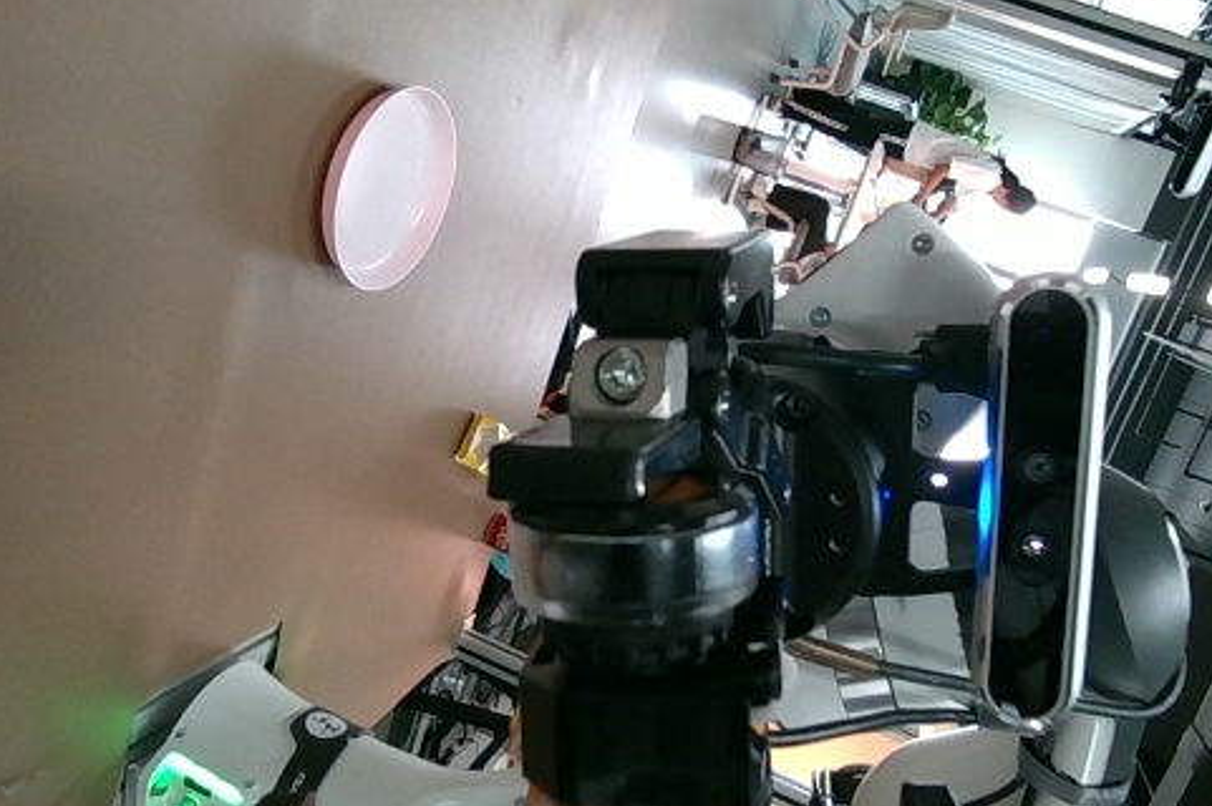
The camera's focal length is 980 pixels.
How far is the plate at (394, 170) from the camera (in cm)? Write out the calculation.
Real size ≈ 17.9 cm
Opposite edges: (355, 283), (421, 87)
Apparent size = sqrt((421 - 355)^2 + (283 - 87)^2) = 207 px
Depth = focal length * real size / apparent size = 980 * 17.9 / 207 = 84.7 cm
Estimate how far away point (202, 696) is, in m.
0.879
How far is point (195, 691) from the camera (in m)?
0.888
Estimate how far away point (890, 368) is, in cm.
27.8
